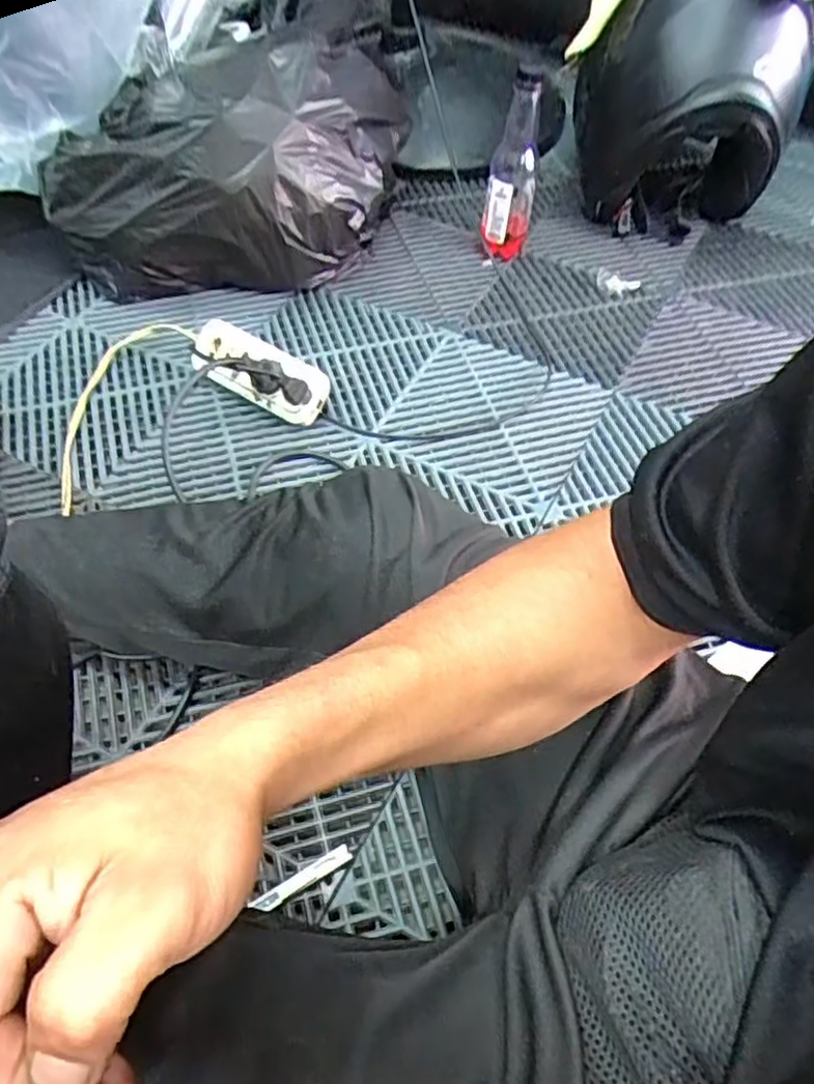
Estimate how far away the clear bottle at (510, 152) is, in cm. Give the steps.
Endpoints: (532, 67), (500, 261)
True size ≈ 22.7 cm
Size in the image = √((532 - 500)² + (261 - 67)²) = 197 px
Focal length ≈ 720 px
Depth = focal length · true size / size in the image = 720 · 22.7 / 197 = 83.0 cm
